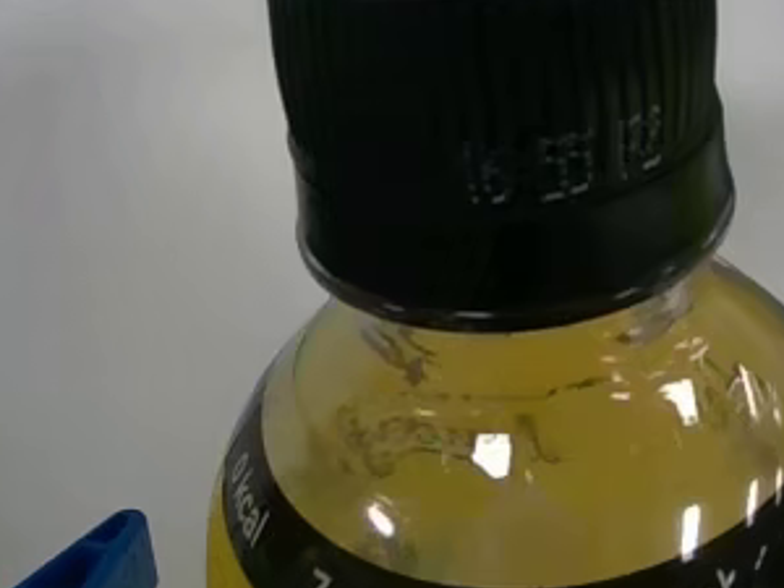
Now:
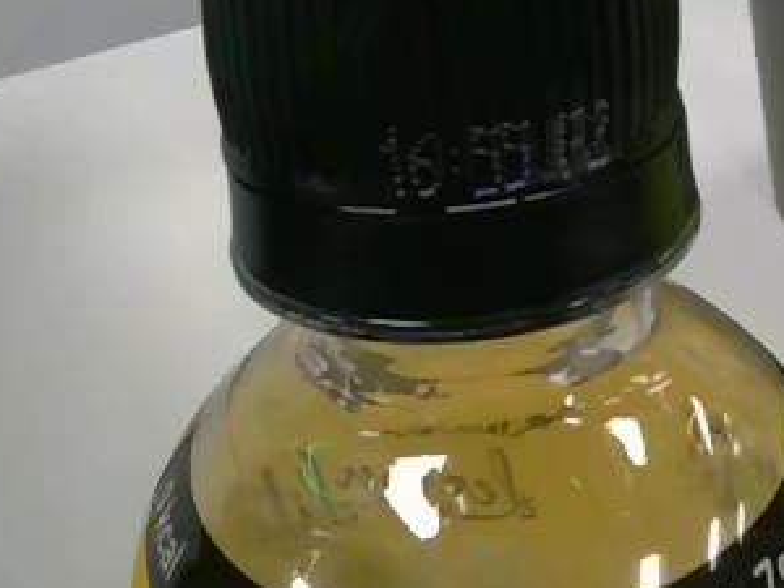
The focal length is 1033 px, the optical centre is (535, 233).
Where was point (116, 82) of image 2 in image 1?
out of view
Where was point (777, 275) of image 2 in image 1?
out of view
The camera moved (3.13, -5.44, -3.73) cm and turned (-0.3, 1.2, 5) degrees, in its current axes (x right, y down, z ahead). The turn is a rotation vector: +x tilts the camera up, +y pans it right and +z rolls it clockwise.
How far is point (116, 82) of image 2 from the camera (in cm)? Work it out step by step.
Same point in image 1: out of view, so can't triangulate
Depth by eye ≈ 82.4 cm
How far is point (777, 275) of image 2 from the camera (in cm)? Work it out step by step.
Same point in image 1: out of view, so can't triangulate
Depth by eye ≈ 48.2 cm
